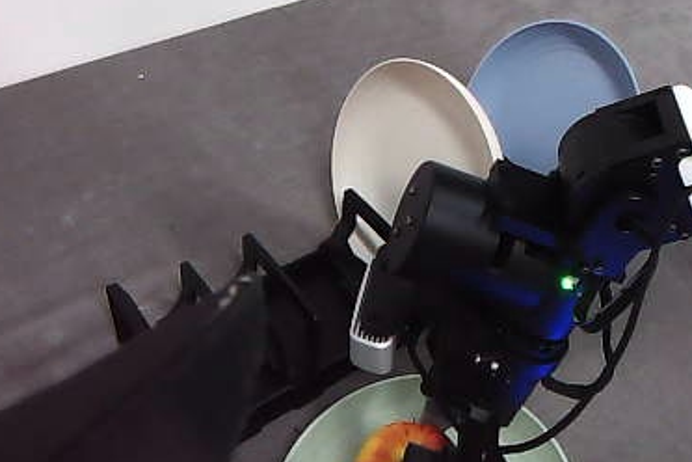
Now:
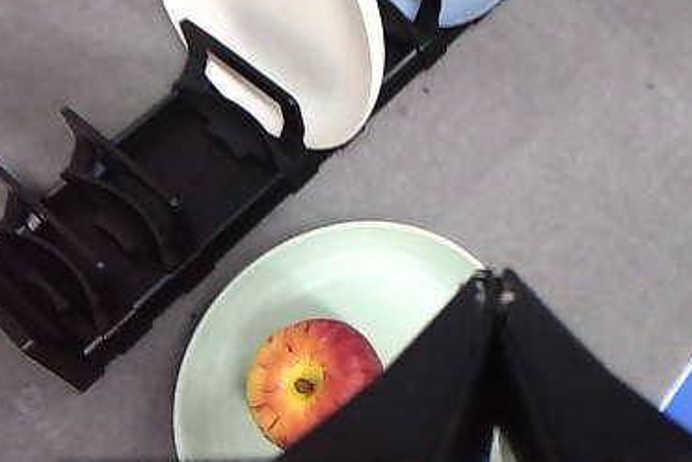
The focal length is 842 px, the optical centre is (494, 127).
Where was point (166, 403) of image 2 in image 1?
out of view
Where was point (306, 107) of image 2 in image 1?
hidden
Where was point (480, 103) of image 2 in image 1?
hidden
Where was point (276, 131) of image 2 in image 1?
hidden
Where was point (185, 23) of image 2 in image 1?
[348, 192]
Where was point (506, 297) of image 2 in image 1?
on the gripper
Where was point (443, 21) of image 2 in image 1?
hidden
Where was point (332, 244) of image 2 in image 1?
hidden
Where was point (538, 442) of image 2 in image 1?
on the gripper
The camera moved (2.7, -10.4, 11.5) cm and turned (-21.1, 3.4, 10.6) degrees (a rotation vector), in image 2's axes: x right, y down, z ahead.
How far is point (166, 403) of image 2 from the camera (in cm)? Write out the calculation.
Match in image 1: out of view, so can't triangulate
Estimated depth ≈ 49.7 cm
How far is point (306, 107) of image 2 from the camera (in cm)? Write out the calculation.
Match in image 1: hidden, so can't triangulate
Estimated depth ≈ 54.0 cm
